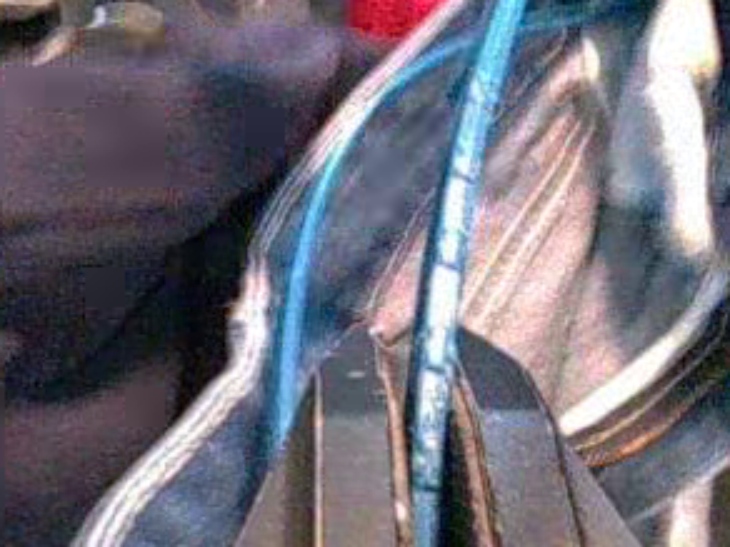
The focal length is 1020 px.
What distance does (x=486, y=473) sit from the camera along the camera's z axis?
3.13 inches

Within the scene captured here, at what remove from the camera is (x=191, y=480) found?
11.1 cm

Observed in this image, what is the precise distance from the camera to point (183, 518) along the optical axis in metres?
0.110

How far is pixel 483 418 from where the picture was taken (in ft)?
0.275

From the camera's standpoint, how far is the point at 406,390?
8.7 cm

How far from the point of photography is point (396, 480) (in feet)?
0.255

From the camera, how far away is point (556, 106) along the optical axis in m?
0.187

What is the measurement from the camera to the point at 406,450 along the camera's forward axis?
0.083 meters

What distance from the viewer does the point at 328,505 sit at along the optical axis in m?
0.076

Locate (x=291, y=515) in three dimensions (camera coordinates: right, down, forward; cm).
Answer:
(-0.5, 1.8, 7.6)
